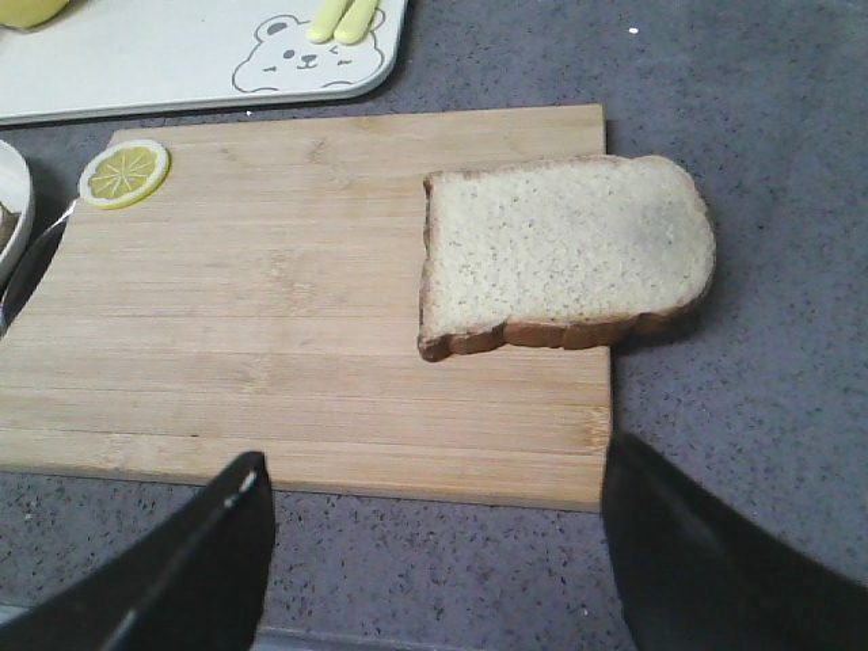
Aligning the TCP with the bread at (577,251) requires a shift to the right.
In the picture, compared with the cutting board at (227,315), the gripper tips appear lower.
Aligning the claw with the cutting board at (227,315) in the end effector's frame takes 11.2 cm to the left and 5.6 cm down.
